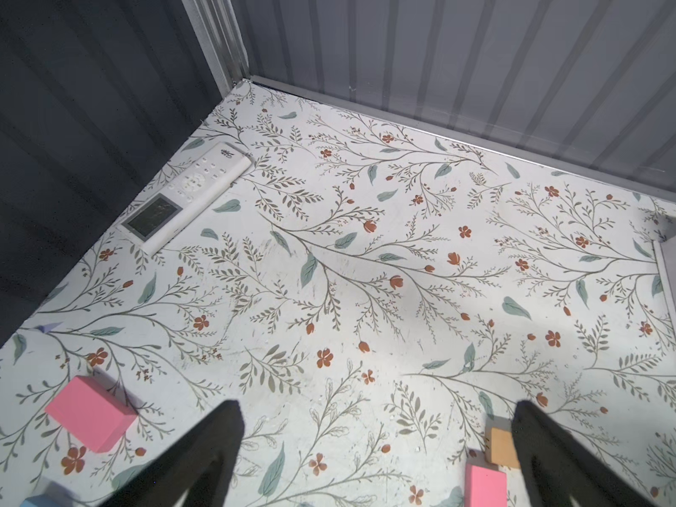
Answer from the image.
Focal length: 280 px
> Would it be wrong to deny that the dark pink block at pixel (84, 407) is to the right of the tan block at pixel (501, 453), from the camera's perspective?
no
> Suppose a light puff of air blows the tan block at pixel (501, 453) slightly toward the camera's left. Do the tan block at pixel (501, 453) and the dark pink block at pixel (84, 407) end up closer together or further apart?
closer together
